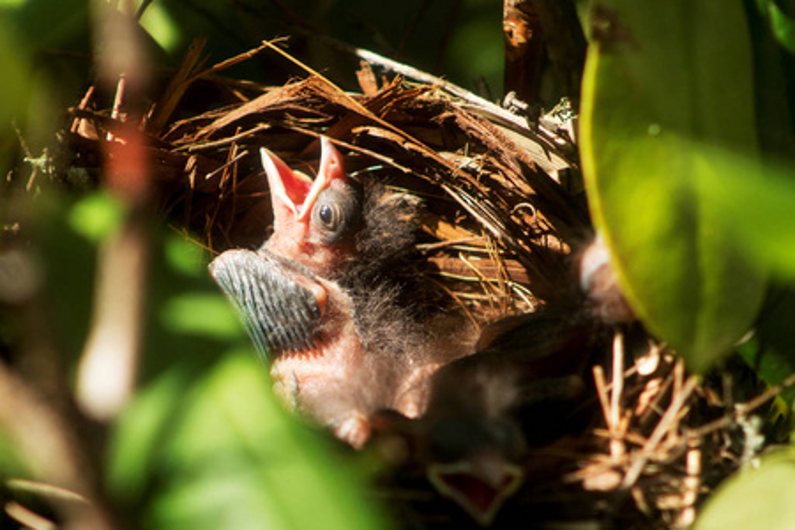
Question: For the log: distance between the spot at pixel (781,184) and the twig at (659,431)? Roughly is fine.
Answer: 0.05 m

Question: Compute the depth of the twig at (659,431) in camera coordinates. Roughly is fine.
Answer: 0.19 m

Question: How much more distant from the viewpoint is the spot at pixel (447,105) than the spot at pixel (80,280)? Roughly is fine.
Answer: 0.07 m

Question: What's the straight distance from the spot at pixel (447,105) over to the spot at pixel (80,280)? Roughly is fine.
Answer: 0.11 m

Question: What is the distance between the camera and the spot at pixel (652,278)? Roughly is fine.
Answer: 0.17 m

